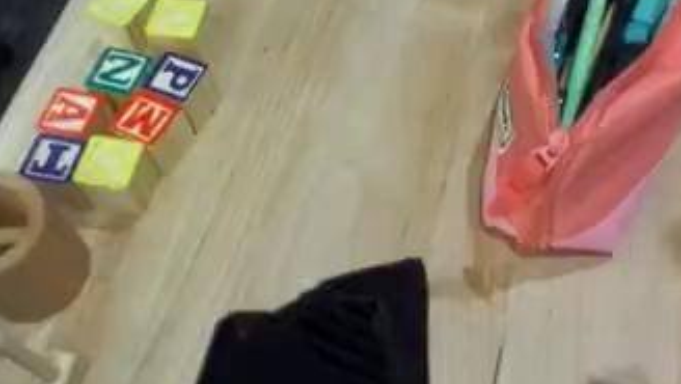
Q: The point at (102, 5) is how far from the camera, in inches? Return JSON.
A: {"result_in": 18.9}
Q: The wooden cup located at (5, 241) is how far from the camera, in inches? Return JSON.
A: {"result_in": 15.0}
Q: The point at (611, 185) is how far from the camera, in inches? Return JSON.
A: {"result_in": 14.5}
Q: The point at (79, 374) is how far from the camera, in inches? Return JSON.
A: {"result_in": 15.4}
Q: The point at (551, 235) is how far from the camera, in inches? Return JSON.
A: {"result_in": 14.8}
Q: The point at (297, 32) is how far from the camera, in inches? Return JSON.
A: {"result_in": 19.6}
